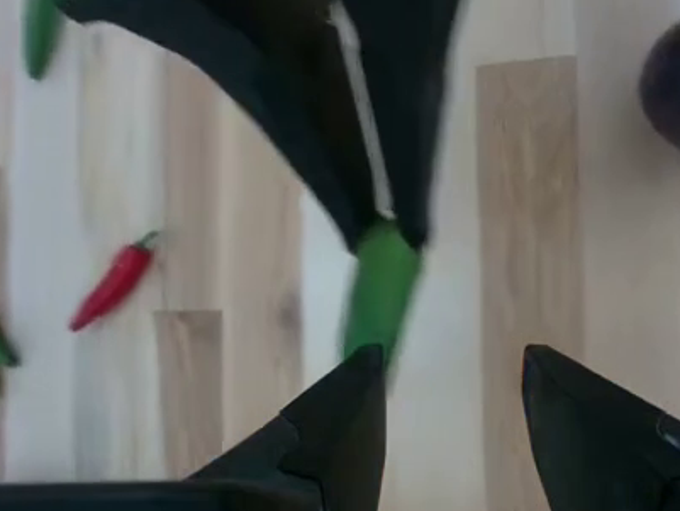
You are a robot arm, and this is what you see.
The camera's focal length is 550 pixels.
Using the camera on my hand, how far up or down is the green chilli seen at (43, 19) from where I point (millimetres)? 86 mm up.
How far does the green chilli seen at (43, 19) lie from the point of view of this shot (millimetres)? 298 mm.
Find the left/right offset of the green chilli seen at (43, 19) relative to the tips of the gripper. I need it in millimetres. 209 mm left.
